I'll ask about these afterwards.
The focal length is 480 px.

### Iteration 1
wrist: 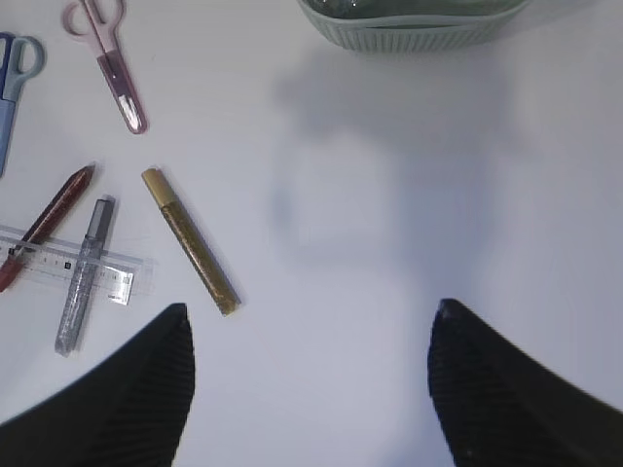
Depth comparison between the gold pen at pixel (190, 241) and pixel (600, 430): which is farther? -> The gold pen at pixel (190, 241)
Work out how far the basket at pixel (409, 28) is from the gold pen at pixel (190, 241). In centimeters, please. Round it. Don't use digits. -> Twenty-two centimetres

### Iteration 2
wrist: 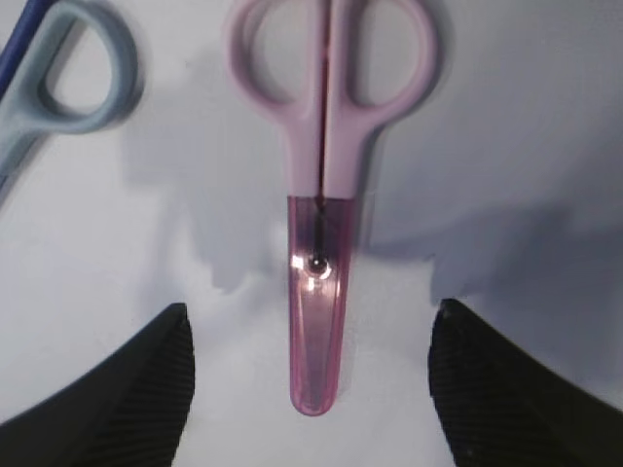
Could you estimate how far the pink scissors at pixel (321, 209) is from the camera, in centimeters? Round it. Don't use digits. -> Thirteen centimetres

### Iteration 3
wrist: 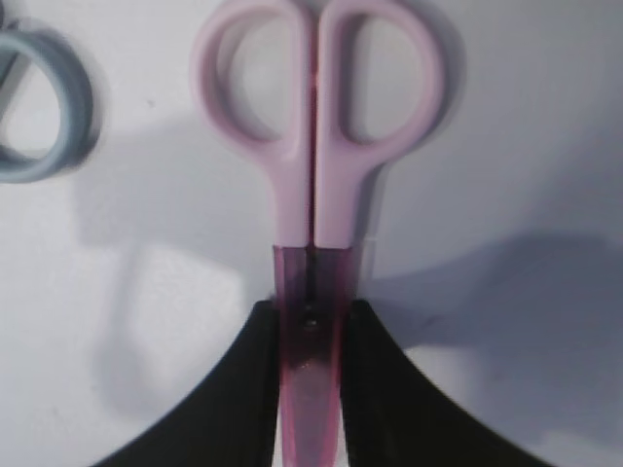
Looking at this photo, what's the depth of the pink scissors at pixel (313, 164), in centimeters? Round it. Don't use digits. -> Ten centimetres

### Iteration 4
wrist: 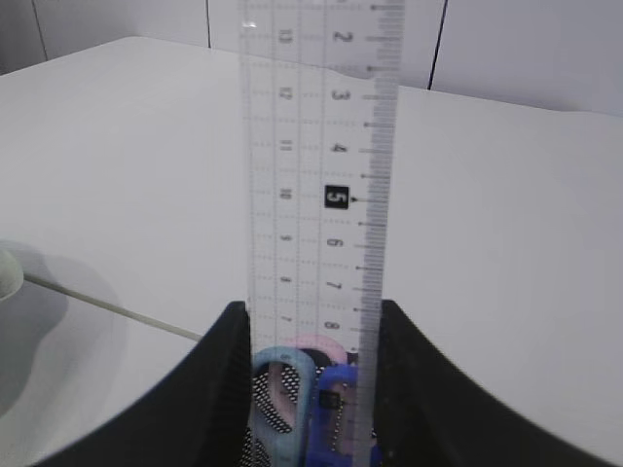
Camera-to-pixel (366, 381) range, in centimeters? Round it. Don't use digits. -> Eleven centimetres

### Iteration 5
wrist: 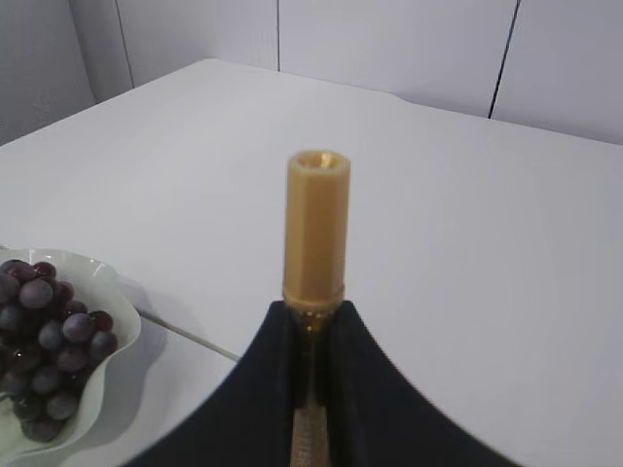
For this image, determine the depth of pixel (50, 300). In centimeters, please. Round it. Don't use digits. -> Thirty-one centimetres
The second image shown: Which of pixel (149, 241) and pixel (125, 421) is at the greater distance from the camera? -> Pixel (149, 241)
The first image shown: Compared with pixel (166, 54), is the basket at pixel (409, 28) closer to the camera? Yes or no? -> Yes

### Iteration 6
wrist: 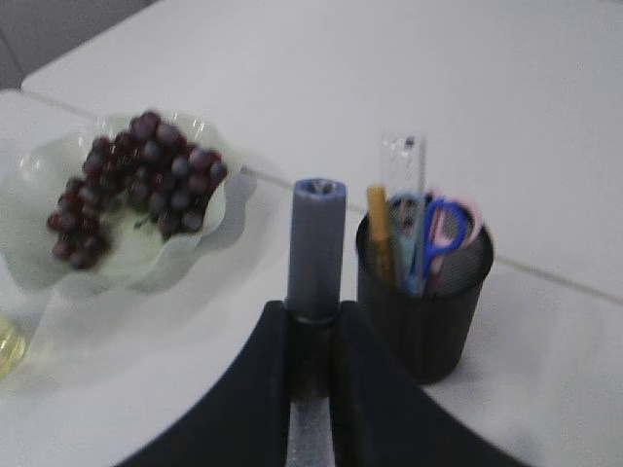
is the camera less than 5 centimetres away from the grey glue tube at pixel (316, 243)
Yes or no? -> No
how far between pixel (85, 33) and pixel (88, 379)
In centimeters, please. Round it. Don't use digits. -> Ninety-six centimetres
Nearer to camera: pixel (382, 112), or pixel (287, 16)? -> Pixel (382, 112)
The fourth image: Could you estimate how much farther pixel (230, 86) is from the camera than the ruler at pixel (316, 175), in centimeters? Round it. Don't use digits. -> Fifty-nine centimetres
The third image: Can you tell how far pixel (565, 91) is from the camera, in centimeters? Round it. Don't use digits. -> Ten centimetres
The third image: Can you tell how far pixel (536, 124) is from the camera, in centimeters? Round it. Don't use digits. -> Ten centimetres
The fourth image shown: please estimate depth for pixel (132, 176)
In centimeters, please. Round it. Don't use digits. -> Forty-seven centimetres
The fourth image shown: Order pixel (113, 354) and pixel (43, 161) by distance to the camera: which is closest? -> Pixel (113, 354)
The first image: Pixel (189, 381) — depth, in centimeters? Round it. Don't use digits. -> Eleven centimetres
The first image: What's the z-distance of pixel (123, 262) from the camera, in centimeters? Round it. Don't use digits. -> Thirty-nine centimetres
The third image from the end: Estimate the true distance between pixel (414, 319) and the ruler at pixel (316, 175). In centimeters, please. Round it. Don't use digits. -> Twenty-four centimetres
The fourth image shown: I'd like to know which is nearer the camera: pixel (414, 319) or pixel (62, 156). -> Pixel (414, 319)
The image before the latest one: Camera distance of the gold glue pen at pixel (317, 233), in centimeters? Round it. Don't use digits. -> Ten centimetres
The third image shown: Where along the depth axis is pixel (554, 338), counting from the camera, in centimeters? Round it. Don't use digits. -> Twelve centimetres
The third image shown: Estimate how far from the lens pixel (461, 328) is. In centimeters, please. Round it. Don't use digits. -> Twelve centimetres
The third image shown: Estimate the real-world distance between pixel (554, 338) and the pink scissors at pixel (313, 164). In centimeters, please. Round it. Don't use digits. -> Seven centimetres
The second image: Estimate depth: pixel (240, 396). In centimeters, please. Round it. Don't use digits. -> Fifteen centimetres
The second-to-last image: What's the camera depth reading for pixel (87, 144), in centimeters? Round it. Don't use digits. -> Sixty-eight centimetres
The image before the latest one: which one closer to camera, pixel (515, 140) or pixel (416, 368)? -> Pixel (416, 368)
